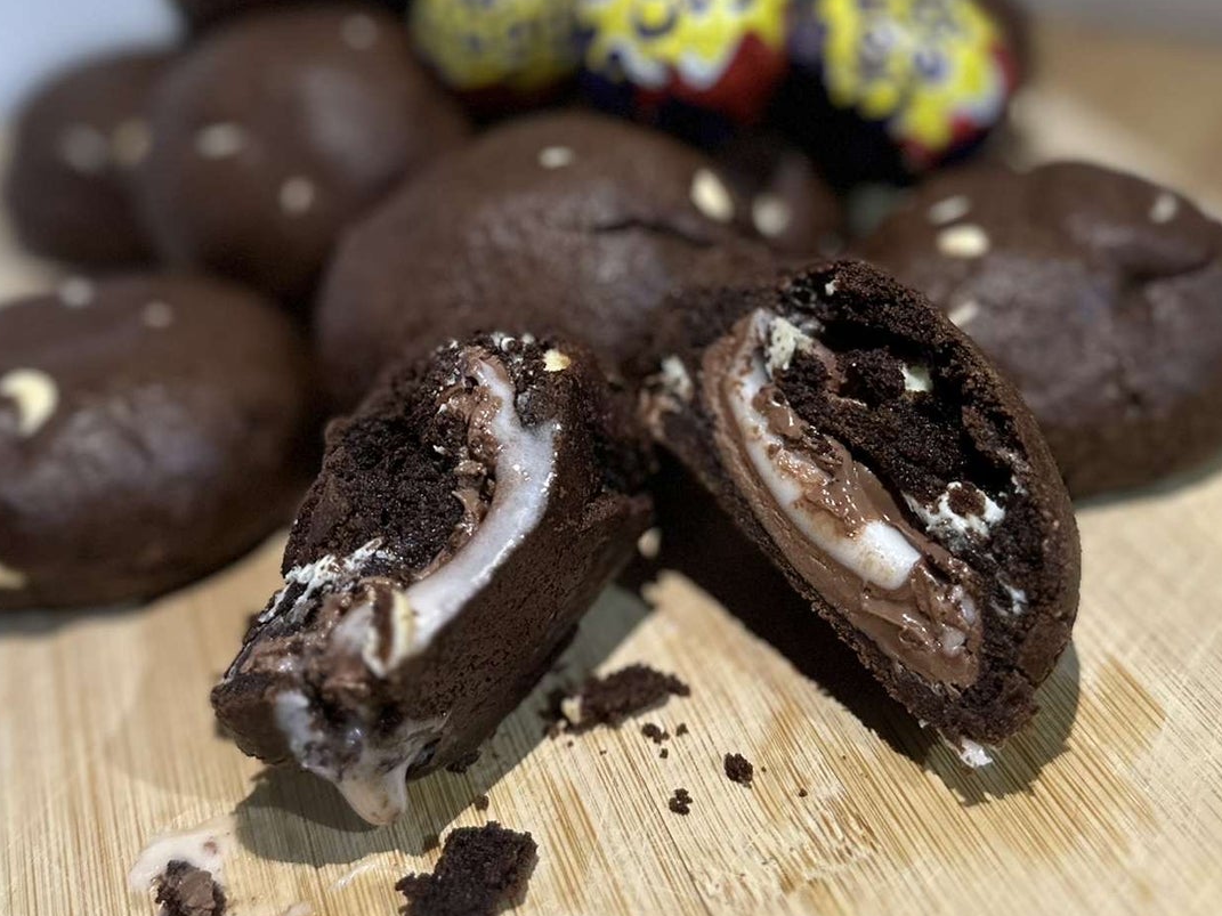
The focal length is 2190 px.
**Question:** Depth of the chocolate crumb on board at (467, 890) from the viewer in metres? Tell me briefly.
**Answer:** Somewhere near 0.296 meters.

**Question:** How long is the cookie half with oozing filling at (438, 564) physically in metres? Tell me briefly.
**Answer:** It comes to about 0.071 meters.

**Question:** What's the physical length of the chocolate cookie at (882, 480) in metres? Tell me briefly.
**Answer:** I'd guess 0.072 meters.

